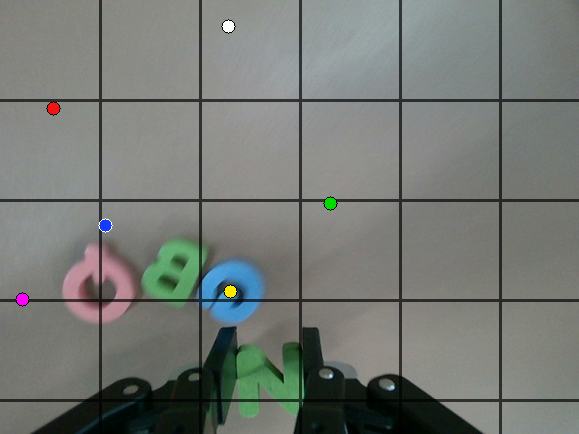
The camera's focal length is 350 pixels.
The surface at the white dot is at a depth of 16.8 cm.
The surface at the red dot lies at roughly 16.6 cm from the camera.
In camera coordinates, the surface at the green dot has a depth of 18.6 cm.
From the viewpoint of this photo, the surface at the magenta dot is 17.7 cm away.
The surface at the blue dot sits 17.6 cm from the camera.
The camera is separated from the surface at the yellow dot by 18.0 cm.
